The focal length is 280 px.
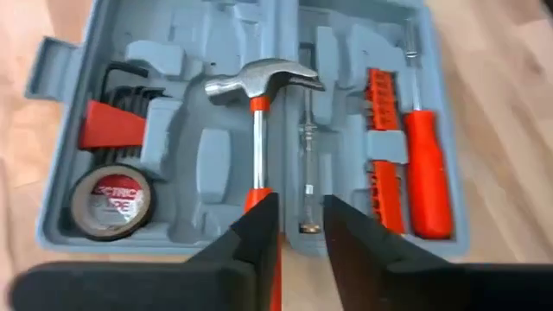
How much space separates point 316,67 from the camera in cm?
20.3

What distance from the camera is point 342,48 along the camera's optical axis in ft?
0.715

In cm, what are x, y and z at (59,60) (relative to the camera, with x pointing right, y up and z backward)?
(-13.9, 6.2, -17.5)

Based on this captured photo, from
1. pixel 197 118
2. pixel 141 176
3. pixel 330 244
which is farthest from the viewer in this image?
pixel 197 118

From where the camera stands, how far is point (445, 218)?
176 mm

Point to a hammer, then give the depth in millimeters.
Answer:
[258,112], 170 millimeters

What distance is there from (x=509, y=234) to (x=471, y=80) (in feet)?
0.428

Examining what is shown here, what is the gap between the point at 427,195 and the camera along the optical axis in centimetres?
18.0

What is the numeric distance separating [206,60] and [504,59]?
26.8cm

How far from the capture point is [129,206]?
0.158 metres

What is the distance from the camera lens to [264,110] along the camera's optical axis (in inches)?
6.74

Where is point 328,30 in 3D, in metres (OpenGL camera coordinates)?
(0.038, 0.098, -0.214)

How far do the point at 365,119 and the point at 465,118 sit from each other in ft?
0.327

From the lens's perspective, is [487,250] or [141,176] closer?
[141,176]

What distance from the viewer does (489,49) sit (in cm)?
25.7

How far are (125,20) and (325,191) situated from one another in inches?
7.62

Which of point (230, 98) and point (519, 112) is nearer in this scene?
point (230, 98)

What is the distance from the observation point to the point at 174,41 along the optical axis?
0.208 metres
